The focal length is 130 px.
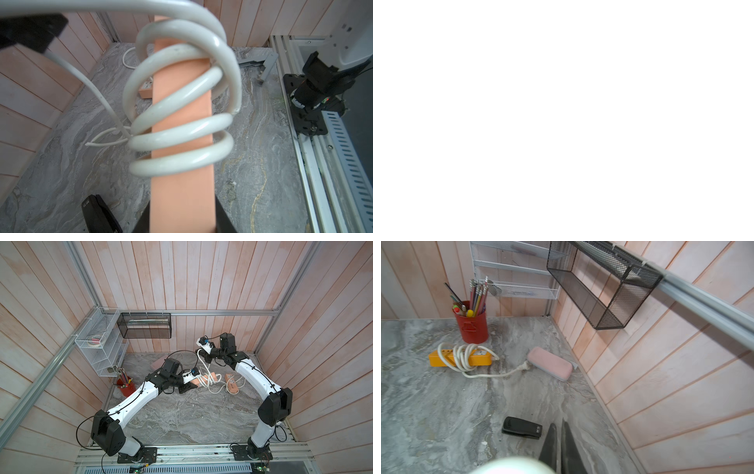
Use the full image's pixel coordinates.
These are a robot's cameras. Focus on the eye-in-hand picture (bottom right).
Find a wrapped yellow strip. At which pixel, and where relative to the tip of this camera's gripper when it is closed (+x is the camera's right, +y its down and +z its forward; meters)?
[461,359], offset (-0.282, -0.041, 0.278)

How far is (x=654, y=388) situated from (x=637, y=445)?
0.196m

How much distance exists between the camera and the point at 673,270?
0.293 metres

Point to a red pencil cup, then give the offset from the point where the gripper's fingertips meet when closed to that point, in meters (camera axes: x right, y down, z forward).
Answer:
(474,326), offset (-0.289, -0.145, 0.343)

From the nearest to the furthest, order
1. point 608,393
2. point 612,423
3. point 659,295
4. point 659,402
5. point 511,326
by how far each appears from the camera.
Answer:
point 659,295 < point 659,402 < point 612,423 < point 608,393 < point 511,326

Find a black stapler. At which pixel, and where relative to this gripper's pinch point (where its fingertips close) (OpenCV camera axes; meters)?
(522, 427), offset (-0.095, 0.118, 0.232)

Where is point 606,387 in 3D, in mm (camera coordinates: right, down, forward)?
(177, 116, 501)

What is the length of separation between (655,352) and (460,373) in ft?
1.884

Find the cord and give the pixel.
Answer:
(486, 376)

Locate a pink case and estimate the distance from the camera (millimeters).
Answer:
(549, 362), 488 millimeters

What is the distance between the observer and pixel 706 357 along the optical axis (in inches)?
10.52

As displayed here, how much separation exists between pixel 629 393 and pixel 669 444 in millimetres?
144

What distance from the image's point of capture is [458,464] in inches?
11.28

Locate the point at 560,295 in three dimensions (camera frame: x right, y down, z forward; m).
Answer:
(0.001, -0.294, 0.683)

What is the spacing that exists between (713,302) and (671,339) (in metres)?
0.104

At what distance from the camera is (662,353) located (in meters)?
0.332

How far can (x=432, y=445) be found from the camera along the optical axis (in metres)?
0.294

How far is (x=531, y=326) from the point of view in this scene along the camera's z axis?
0.651 m

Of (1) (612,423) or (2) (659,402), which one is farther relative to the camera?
(1) (612,423)

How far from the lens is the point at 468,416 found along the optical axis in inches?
13.65

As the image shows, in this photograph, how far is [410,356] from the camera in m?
0.404

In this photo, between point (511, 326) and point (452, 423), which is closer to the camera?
point (452, 423)
